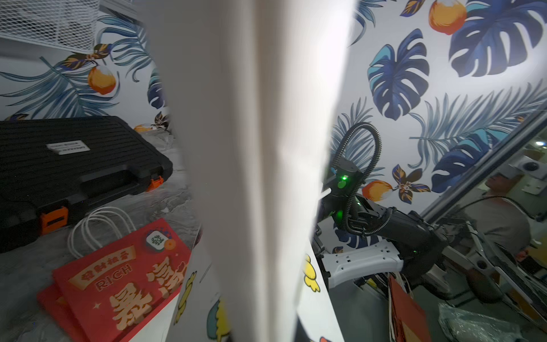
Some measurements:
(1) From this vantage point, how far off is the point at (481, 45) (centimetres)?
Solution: 52.1
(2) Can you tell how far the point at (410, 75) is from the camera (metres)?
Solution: 0.589
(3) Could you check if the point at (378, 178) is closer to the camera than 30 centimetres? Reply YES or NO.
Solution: NO
